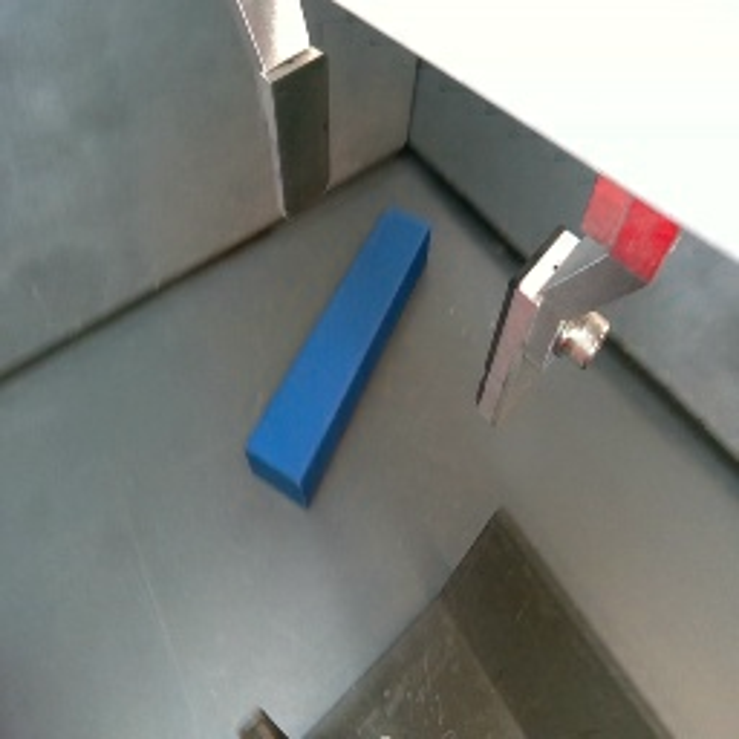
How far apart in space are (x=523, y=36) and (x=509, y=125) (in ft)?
0.825

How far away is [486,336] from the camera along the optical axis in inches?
10.49

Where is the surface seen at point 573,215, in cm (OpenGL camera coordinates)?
(12.7, 7.1, -26.8)

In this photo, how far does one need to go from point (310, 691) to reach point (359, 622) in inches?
1.11

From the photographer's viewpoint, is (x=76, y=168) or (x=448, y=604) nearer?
(x=448, y=604)

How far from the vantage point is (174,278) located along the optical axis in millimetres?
283

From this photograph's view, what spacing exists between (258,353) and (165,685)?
13.2cm

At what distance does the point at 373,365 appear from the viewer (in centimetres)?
25.2

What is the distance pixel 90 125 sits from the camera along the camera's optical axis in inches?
10.04

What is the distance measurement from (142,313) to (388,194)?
6.94 inches

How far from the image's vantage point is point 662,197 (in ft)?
0.206

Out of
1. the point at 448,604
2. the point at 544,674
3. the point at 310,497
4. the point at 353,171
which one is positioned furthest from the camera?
the point at 353,171

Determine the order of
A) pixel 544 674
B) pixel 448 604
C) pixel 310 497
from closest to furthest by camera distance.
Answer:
pixel 544 674 → pixel 448 604 → pixel 310 497

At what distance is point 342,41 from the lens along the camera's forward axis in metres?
0.311

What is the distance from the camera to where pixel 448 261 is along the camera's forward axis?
0.970 feet

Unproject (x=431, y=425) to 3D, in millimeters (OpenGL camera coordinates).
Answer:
(37, -21, -238)

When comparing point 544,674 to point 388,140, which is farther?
point 388,140

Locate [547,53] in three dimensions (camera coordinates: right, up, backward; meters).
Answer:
(0.028, 0.036, -0.067)

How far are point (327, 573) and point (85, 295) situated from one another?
0.187m

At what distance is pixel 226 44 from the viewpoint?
0.281 meters

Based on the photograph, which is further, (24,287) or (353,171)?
(353,171)

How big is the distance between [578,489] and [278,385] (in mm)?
160

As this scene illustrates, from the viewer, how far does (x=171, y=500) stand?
8.67 inches
